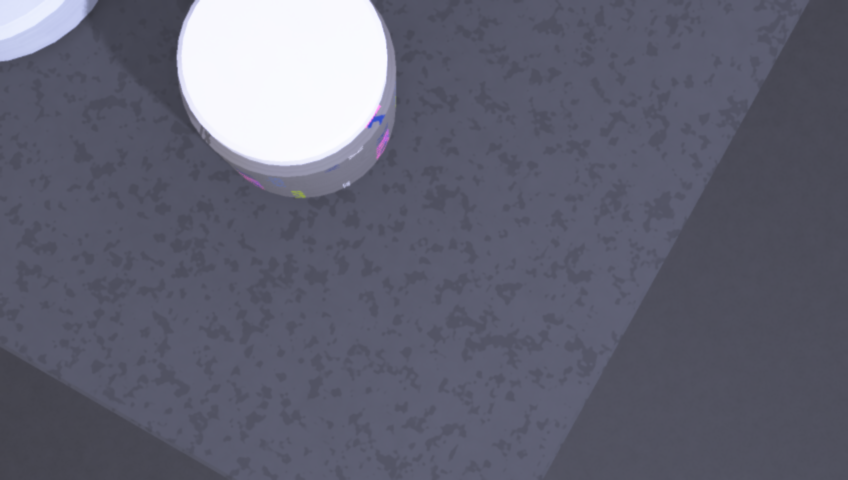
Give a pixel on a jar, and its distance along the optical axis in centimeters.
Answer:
(290, 89), 38.9 centimeters

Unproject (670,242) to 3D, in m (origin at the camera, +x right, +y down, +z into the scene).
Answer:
(0.107, 0.001, 0.484)

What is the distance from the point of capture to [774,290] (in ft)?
3.744

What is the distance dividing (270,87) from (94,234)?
135 mm

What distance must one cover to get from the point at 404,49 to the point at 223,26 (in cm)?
11.6

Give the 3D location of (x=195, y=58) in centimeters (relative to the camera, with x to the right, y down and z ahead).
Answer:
(-8.0, -6.3, 38.9)

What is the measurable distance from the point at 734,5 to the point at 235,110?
23.6 cm

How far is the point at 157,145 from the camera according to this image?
481mm

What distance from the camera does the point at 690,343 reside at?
1135mm

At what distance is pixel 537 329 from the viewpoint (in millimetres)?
480

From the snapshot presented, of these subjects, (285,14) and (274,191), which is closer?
(285,14)

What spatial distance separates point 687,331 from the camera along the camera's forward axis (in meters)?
1.136

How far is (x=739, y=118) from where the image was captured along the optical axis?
1.604 ft

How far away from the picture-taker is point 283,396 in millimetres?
475

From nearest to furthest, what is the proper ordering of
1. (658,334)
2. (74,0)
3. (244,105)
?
(244,105)
(74,0)
(658,334)

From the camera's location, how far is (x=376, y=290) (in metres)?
0.479

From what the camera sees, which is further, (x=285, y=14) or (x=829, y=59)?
(x=829, y=59)

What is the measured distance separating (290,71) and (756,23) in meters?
0.222
